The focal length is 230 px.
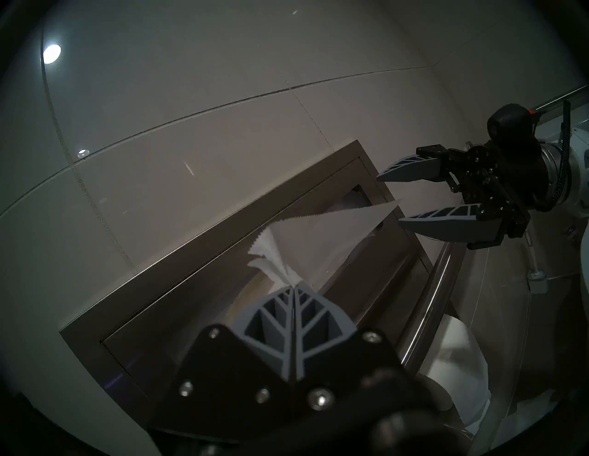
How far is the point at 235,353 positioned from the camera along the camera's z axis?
7.1 centimetres

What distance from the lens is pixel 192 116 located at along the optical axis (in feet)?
0.772

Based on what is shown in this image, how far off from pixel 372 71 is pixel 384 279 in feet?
1.577

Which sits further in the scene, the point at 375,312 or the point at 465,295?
the point at 465,295

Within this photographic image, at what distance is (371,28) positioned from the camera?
580 millimetres

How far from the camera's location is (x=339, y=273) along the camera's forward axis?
0.283 metres

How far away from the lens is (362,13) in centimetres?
58.8

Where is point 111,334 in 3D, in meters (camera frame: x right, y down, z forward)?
(-0.145, 0.084, 0.151)

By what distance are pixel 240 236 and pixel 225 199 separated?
44 millimetres

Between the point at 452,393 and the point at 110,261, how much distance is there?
448 mm

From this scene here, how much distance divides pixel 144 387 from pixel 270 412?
17.6 cm

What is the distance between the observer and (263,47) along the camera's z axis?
31.9cm

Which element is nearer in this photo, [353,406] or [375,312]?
[353,406]

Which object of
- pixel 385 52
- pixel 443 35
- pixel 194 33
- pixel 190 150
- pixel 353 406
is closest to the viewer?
pixel 353 406

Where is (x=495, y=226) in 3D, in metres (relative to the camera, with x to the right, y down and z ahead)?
(0.160, -0.002, 0.155)

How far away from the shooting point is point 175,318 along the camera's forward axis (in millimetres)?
180

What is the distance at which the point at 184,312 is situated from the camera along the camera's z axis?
185mm
